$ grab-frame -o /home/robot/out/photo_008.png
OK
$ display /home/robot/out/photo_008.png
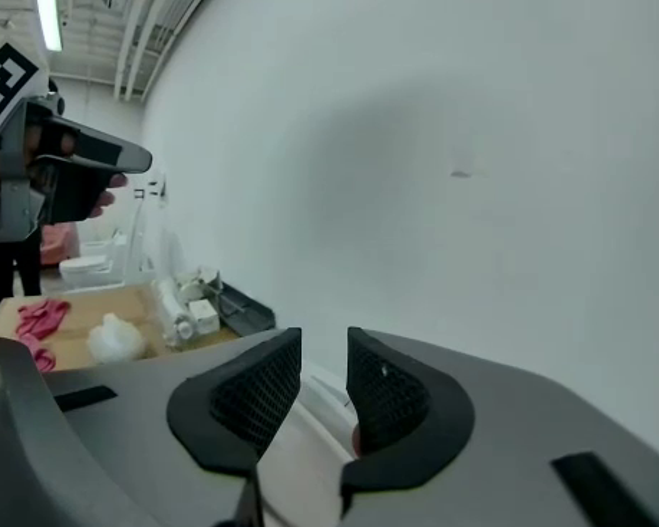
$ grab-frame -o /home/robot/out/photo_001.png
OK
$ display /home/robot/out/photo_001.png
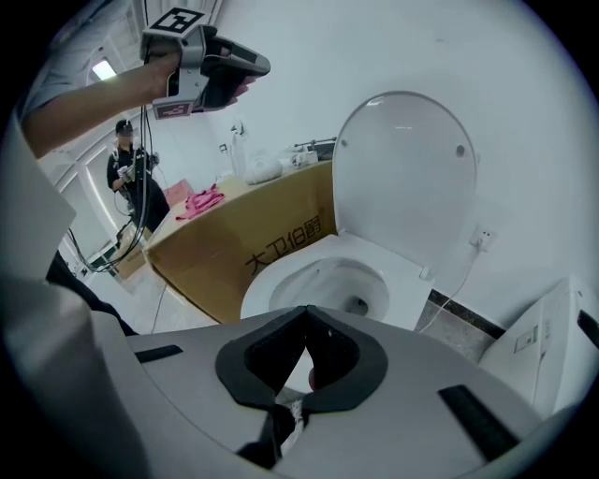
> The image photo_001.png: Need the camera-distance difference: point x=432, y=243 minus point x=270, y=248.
About -22.5 cm.
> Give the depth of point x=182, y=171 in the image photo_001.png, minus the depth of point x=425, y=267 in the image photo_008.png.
183.7 cm.
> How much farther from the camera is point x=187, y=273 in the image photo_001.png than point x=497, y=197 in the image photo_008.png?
7.9 cm.
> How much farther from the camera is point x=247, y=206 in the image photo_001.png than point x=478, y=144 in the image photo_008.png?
13.3 cm.
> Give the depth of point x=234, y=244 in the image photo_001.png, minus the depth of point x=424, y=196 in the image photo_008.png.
8.9 cm.
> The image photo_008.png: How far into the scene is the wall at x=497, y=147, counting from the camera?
About 23.4 cm.
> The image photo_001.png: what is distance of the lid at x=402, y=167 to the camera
About 25.1 cm.
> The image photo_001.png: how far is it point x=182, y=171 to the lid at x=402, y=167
About 345.1 cm.
